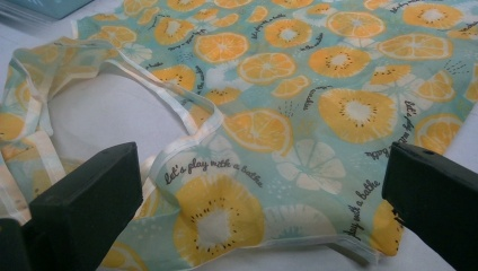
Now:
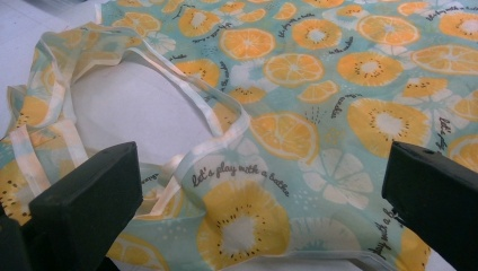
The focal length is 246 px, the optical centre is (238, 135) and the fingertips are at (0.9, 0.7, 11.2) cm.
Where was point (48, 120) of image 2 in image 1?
[24, 135]
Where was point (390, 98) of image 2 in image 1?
[359, 87]
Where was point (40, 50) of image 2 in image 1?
[13, 67]
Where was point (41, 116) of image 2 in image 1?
[16, 132]
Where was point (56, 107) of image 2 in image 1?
[33, 122]
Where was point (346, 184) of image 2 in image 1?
[320, 172]
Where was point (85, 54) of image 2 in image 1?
[62, 70]
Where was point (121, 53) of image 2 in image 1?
[98, 66]
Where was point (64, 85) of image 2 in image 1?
[41, 100]
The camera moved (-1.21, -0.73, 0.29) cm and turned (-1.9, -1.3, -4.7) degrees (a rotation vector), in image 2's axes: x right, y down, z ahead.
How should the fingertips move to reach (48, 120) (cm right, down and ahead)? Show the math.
In image 1: (24, 135)
Lens distortion: small
Corrected for the turn = (24, 135) rotated by (1.9, 1.3, 4.7) degrees = (34, 110)
Shift in x = 34 - 48 = -14 px
Pixels from centre = 34 - 238 = -204 px
Depth = (focal length * move right - pixels from centre * move ahead) / shift = (246 * (-1.21) - (-204) * 0.29) / (-14) = (-297.66 - (-59.16)) / (-14) = -238.5 / (-14) = 17.0 cm
Right of the camera ~ -13.3 cm
Down from the camera ~ -1.0 cm
From the fingertips = (right, down, depth) - fingertips = (-13.3, -1.0, 17.0) - (0.9, 0.7, 11.2) = (-14.2, -1.7, 5.8) cm
Is that point where the fingertips would close? no
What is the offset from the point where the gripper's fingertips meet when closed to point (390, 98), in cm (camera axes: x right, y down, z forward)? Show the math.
In image 1: (359, 87)
Lens distortion: small
Corrected for the turn = (359, 87) rotated by (1.9, 1.3, 4.7) degrees = (371, 88)
Shift in x = 371 - 390 = -19 px
Pixels from centre = 371 - 238 = 133 px
Depth = (focal length * move right - pixels from centre * move ahead) / shift = (246 * (-1.21) - 133 * 0.29) / (-19) = (-297.66 - 38.57) / (-19) = -336.23 / (-19) = 17.7 cm
Right of the camera ~ 11.1 cm
Down from the camera ~ -2.6 cm
From the fingertips = (right, down, depth) - fingertips = (11.1, -2.6, 17.7) - (0.9, 0.7, 11.2) = (10.2, -3.3, 6.5) cm
Is that point where the fingertips would close? no
